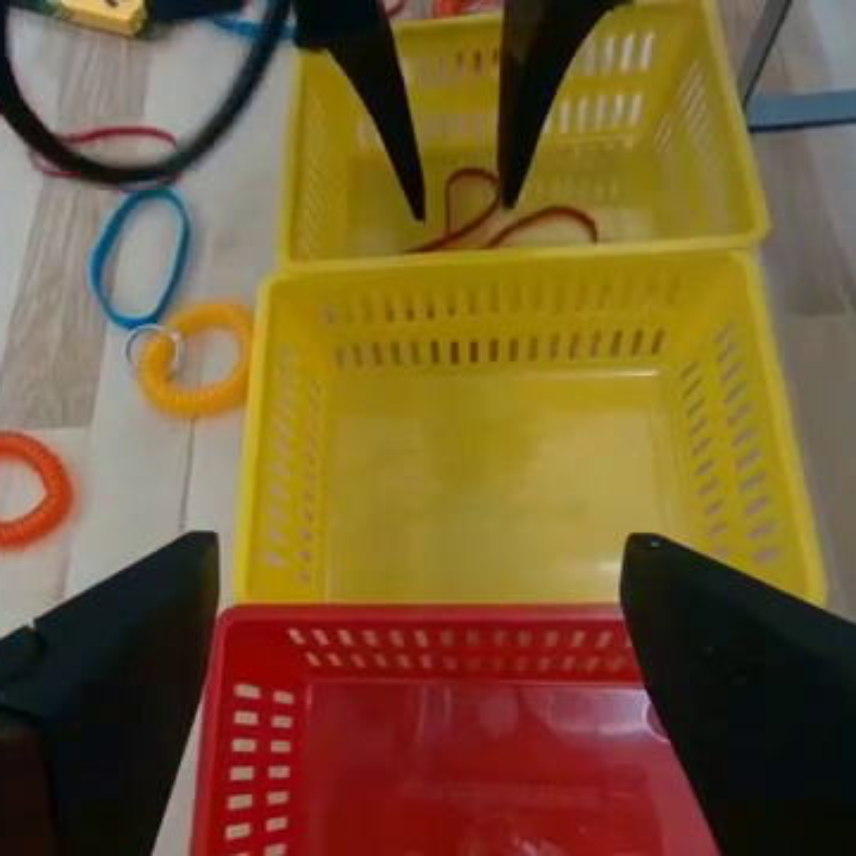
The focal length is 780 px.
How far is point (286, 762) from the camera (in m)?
0.231
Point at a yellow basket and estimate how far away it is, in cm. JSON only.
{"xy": [519, 407], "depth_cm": 28.2}
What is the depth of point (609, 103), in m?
0.309
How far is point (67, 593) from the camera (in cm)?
28.1
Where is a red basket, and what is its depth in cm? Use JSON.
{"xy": [429, 733], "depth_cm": 24.0}
